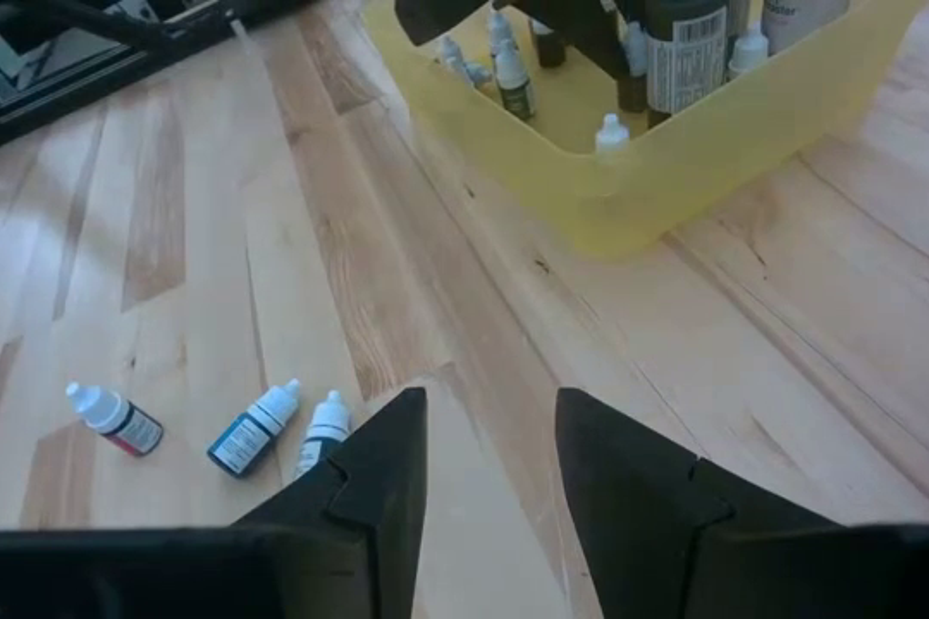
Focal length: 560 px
Operator: After releasing the white cap at (752, 43), which way in the camera image should the wrist move to get to the small whitish food coloring bottle at (327, 430), right or left?
A) right B) left
Robot: B
Operator: As the camera sees it, on which side, left or right, is the small whitish food coloring bottle at (327, 430) free to be touched without a sideways swipe also catching the white cap at (752, 43)?
A) right B) left
Robot: B
